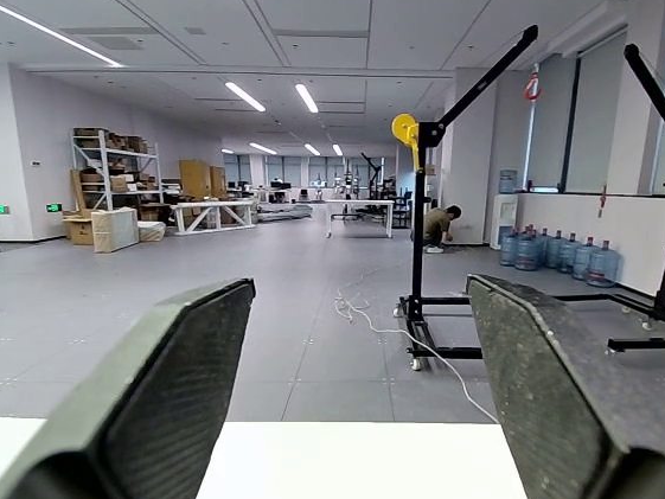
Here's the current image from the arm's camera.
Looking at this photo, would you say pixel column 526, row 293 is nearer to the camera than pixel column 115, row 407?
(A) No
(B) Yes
A
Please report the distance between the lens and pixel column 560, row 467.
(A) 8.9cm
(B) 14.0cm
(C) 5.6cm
C
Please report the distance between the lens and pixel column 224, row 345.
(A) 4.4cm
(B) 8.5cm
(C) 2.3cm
B
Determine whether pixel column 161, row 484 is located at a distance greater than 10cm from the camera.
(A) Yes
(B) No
B
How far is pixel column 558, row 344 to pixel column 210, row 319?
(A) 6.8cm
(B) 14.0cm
A
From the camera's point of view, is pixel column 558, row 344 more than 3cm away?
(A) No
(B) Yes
B
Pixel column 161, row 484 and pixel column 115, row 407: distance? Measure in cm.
1.9cm
